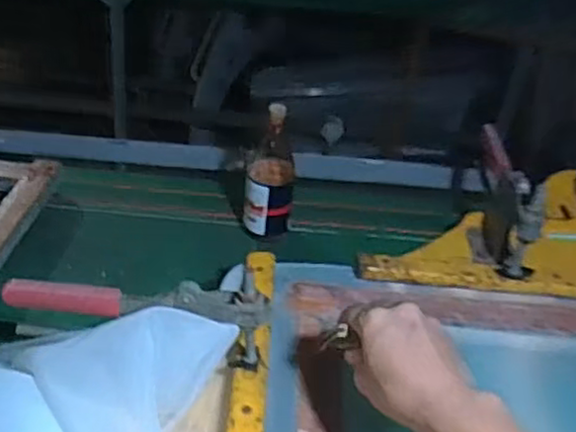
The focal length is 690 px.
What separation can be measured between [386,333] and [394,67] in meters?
1.89

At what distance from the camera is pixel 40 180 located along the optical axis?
2.930ft

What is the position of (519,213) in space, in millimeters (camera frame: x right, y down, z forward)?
(233, -3, 727)

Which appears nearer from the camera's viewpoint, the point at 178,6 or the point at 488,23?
the point at 488,23

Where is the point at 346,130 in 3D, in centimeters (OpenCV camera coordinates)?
(19.6, -29.1, 237.4)

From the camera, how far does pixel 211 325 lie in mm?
571

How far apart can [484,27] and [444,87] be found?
0.700 ft

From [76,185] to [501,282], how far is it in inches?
23.24

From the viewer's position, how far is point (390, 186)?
102.6 centimetres

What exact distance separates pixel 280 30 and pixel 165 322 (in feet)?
6.41

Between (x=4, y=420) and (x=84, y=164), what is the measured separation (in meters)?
0.59

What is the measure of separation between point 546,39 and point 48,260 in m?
1.69

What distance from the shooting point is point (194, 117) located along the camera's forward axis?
7.977 feet

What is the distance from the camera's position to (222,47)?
2.39 meters

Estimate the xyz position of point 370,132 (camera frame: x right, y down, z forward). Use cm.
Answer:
(27.7, -28.0, 235.4)

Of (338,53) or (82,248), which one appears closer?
(82,248)

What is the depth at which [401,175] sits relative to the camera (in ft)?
3.39

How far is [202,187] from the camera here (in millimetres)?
1014

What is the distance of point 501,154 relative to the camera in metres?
0.83

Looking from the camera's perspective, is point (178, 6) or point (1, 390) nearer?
point (1, 390)

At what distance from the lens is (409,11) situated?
2.22 metres

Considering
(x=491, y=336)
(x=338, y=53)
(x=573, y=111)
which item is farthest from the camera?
(x=338, y=53)

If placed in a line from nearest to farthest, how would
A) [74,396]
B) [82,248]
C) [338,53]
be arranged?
[74,396] → [82,248] → [338,53]
